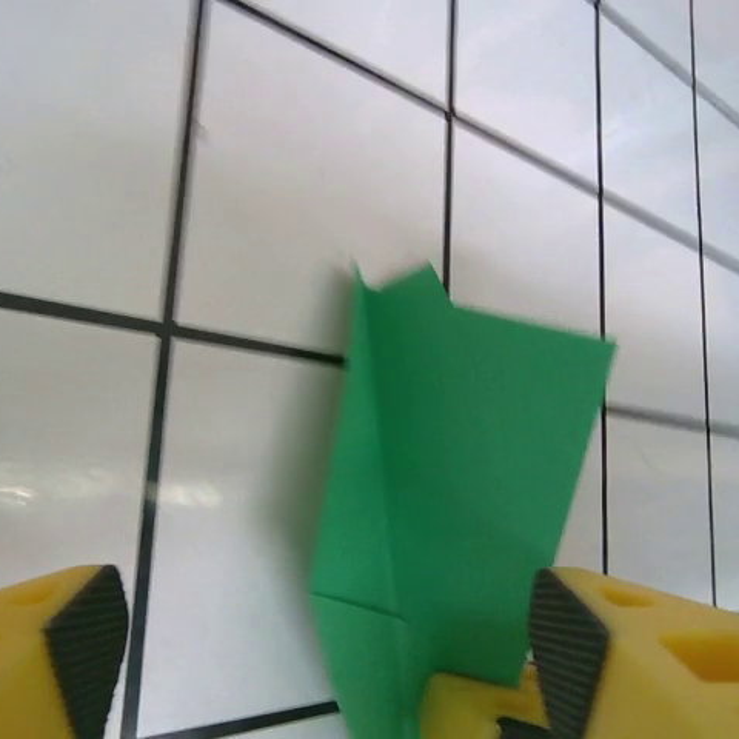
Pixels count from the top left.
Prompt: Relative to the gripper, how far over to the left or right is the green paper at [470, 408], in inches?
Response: Right by 1.7in

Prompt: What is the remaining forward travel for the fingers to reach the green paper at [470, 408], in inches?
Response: 3.4in

